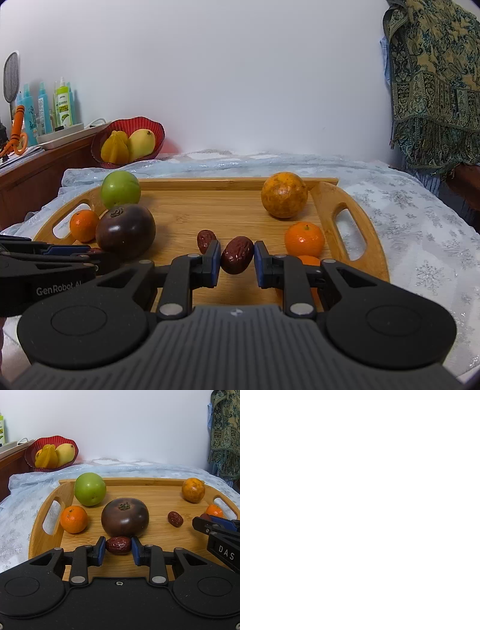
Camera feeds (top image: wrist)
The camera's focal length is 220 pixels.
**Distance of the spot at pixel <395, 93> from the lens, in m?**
0.503m

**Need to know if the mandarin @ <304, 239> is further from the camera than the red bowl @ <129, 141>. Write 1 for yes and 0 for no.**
0

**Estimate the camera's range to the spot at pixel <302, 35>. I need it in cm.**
51.6cm

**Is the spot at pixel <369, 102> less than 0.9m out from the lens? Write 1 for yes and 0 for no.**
1

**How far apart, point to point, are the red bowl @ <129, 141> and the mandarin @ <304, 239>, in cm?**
49.5cm

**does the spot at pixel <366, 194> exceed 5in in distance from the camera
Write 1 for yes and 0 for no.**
1

